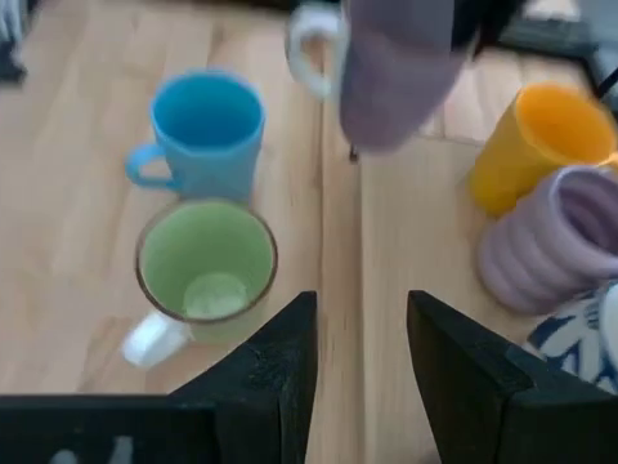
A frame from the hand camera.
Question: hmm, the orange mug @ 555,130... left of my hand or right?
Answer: right

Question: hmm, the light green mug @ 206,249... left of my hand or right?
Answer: left

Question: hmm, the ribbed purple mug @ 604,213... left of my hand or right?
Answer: right

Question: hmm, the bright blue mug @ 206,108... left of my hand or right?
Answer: left

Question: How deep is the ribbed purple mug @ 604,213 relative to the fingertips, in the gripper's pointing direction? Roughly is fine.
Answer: approximately 20 cm

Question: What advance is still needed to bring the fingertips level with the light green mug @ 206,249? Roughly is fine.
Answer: approximately 20 cm

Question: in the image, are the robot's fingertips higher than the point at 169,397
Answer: yes

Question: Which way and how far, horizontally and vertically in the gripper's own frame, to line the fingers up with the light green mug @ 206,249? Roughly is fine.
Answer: left by 10 cm, down by 7 cm

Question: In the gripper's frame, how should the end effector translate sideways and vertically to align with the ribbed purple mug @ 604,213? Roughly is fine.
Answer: right by 20 cm, down by 4 cm

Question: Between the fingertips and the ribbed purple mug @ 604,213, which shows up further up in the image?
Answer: the ribbed purple mug @ 604,213

